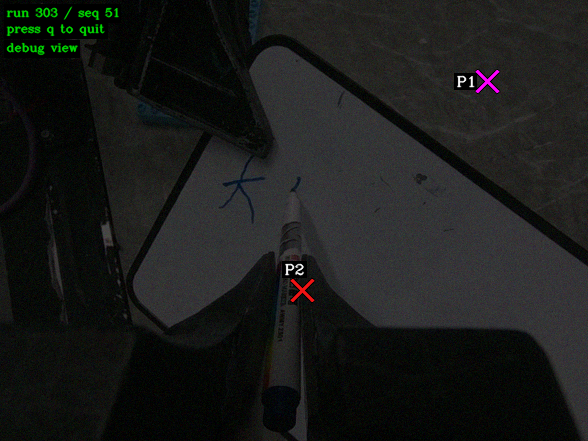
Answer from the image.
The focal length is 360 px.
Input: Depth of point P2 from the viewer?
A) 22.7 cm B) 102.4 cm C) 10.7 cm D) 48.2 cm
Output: C
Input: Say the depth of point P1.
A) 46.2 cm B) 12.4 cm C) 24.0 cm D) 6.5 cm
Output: A
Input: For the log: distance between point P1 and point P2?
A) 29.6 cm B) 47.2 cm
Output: B
